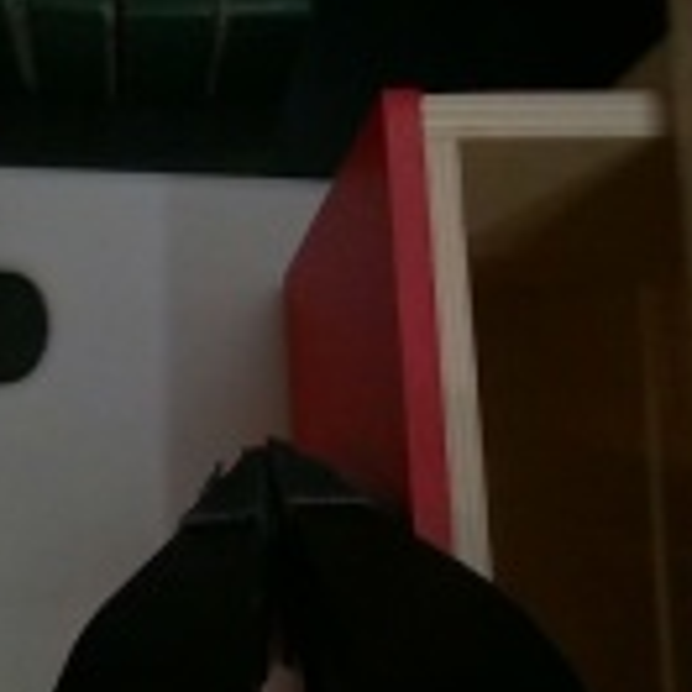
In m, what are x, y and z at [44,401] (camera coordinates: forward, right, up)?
(0.214, -0.082, -0.011)

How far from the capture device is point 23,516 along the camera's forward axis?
0.208 m

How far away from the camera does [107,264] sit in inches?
8.80

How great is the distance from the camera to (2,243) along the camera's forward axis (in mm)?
217

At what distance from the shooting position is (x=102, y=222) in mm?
225

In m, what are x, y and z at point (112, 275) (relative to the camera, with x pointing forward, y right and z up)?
(0.224, -0.065, 0.015)

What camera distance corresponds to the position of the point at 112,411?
21.8 centimetres

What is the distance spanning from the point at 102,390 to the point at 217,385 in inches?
1.25

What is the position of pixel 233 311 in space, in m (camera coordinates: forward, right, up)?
(0.230, -0.032, 0.007)

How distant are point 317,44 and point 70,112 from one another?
0.079 metres

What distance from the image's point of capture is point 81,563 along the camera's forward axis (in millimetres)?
209

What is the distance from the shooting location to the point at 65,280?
0.721ft

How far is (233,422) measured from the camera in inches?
8.86

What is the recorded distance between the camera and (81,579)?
8.22 inches
